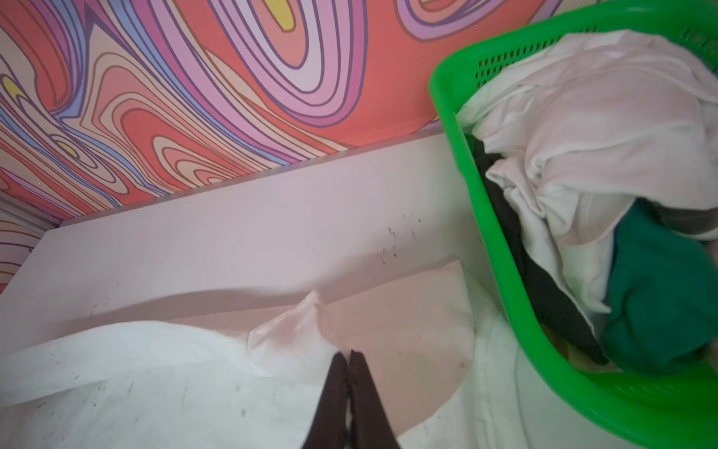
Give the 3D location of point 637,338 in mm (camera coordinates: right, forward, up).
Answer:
(186, 159, -68)

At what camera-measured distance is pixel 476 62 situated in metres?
0.32

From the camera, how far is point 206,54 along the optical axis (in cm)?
35.1

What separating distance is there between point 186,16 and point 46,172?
0.48 meters

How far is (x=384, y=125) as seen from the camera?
0.43 metres

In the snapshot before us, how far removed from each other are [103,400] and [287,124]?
0.44 metres

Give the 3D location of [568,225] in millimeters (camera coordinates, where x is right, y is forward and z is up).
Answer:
(147, 164, -1)

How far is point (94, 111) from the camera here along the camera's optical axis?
1.361ft

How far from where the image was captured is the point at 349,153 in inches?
17.44

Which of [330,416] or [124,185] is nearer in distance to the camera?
[330,416]

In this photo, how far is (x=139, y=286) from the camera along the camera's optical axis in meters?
0.41

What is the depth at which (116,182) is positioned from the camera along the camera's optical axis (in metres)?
0.54

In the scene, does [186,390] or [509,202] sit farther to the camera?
[186,390]

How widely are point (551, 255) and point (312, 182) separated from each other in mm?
326

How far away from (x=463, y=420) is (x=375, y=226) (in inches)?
8.10

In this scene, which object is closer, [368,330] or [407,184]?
[368,330]

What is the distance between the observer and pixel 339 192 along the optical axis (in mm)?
389

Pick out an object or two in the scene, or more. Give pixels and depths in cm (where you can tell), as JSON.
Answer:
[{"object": "dark green t-shirt", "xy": [660, 296]}, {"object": "crumpled white t-shirt", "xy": [582, 116], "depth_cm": 17.2}]
